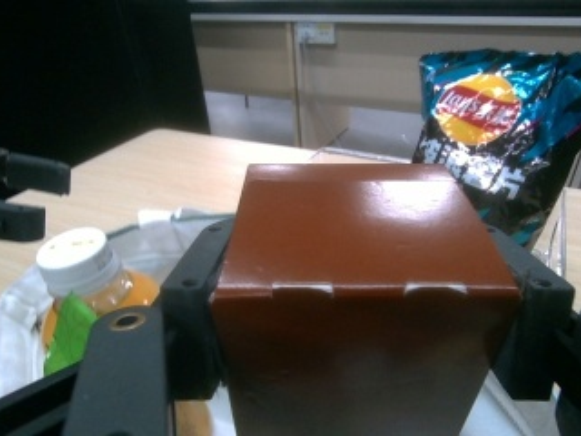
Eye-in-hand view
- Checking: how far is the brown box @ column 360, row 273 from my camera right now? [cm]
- 7.0 centimetres.
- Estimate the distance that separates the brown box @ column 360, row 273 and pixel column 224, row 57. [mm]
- 2027 millimetres.
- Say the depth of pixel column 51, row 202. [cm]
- 57.3 centimetres.
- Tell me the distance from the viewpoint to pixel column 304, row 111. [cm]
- 185.2 centimetres.
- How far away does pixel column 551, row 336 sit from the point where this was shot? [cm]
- 7.0 centimetres.
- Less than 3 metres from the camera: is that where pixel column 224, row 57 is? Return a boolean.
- True
